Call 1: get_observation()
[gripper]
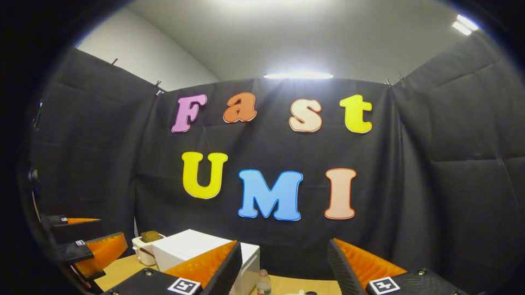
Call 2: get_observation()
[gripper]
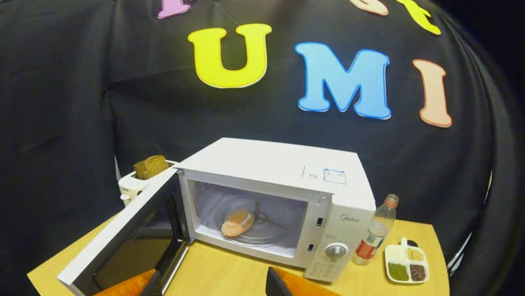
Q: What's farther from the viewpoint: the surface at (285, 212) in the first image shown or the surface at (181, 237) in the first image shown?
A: surface at (285, 212) in the first image shown
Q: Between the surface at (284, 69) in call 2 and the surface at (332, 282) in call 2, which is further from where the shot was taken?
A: surface at (284, 69) in call 2
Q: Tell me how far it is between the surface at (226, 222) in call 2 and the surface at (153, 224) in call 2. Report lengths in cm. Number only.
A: 21.2
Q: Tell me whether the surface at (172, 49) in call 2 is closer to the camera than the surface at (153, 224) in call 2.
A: No
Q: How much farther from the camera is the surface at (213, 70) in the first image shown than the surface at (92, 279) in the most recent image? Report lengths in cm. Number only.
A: 291.3
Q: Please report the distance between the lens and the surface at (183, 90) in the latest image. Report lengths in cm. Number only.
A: 78.0
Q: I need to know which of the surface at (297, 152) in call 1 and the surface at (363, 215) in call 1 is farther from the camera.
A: surface at (297, 152) in call 1
